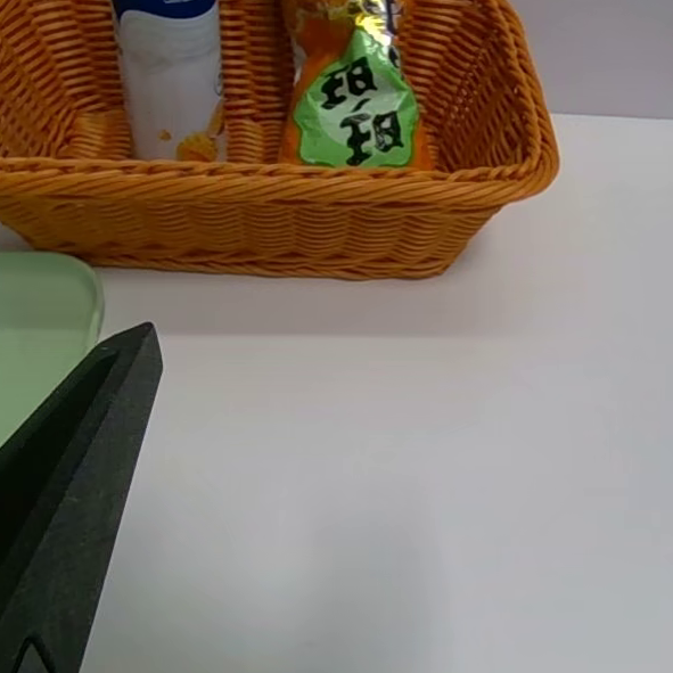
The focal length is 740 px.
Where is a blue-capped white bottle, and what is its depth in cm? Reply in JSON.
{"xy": [179, 107], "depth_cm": 36.0}
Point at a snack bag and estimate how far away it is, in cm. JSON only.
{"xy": [355, 124], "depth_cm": 36.1}
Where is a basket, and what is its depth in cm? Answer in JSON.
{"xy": [7, 132], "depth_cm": 38.7}
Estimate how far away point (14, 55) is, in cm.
40.2
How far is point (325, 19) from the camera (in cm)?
36.4
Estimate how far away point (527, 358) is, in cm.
37.6
